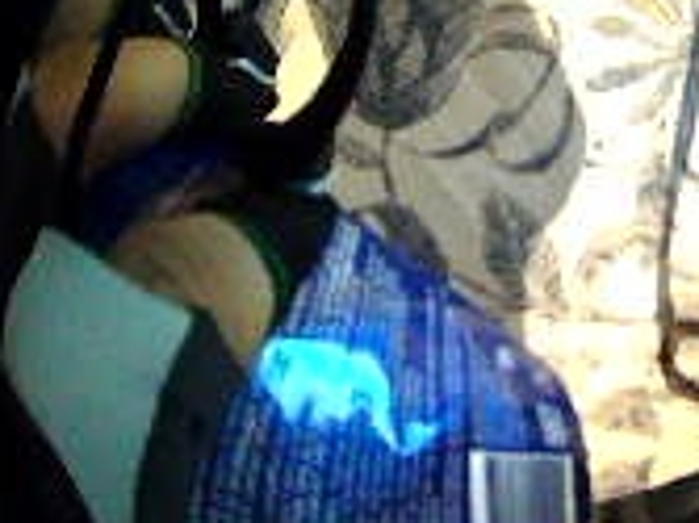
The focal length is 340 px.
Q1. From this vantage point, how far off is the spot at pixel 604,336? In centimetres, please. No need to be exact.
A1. 14cm

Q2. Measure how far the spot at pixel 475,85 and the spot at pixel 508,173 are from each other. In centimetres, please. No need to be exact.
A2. 4cm

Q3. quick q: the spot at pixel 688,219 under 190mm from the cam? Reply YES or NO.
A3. YES

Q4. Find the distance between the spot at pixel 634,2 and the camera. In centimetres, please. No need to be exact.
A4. 8cm

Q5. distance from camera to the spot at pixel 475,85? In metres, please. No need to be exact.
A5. 0.13m

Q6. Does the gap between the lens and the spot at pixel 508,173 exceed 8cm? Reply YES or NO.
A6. YES

